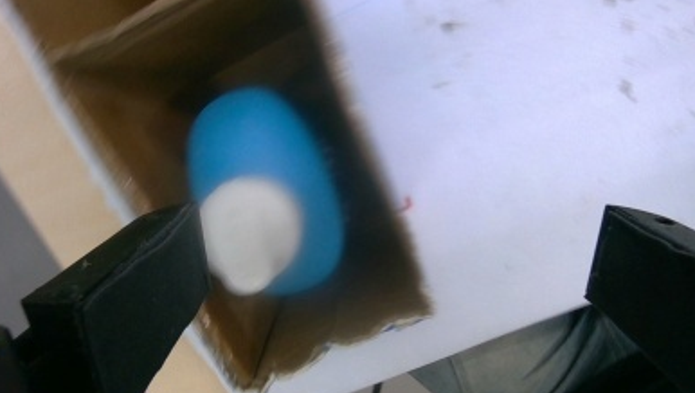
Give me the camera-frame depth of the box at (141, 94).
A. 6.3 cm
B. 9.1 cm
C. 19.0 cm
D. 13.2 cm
C.
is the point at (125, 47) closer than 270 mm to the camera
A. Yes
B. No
A.
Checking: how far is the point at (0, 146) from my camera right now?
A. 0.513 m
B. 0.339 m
B.
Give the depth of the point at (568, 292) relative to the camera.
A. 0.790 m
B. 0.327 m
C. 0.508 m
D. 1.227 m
B.
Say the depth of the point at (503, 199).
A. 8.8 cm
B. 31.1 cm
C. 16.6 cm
B.
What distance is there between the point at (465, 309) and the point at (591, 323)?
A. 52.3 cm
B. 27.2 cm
B.
